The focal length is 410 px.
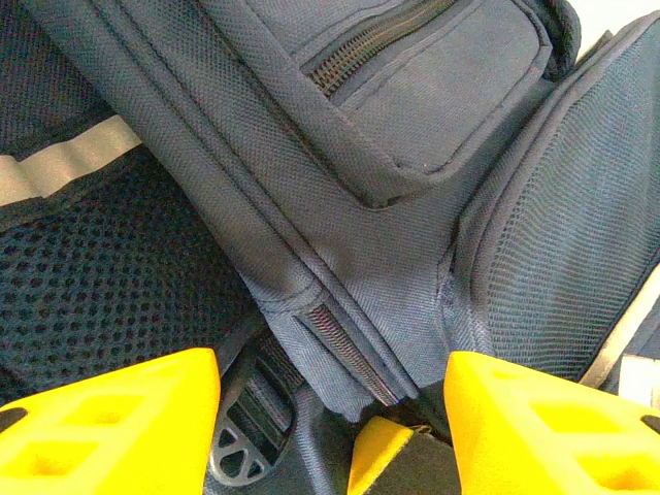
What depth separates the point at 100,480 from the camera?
0.050m

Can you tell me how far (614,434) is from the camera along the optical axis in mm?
60

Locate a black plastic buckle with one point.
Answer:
(242, 438)

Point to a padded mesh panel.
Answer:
(578, 227)

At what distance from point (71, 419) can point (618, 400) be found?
9.2cm

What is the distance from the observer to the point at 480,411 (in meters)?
0.075

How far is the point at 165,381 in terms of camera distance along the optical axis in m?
0.075

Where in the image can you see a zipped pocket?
(433, 93)

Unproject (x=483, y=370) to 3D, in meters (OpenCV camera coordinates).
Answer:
(0.030, 0.025, 0.079)

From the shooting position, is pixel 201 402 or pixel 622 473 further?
pixel 201 402

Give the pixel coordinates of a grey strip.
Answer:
[62,170]

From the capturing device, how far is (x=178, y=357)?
85 mm

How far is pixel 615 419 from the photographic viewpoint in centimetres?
6.3

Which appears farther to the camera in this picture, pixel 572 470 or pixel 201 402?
pixel 201 402

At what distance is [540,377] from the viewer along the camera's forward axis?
0.077m

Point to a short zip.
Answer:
(345,356)

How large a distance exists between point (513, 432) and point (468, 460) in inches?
0.94

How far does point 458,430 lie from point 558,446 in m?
0.033

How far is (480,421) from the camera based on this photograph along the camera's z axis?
75 mm

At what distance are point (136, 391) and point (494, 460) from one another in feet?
0.209

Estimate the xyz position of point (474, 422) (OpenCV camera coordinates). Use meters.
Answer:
(0.028, 0.034, 0.078)
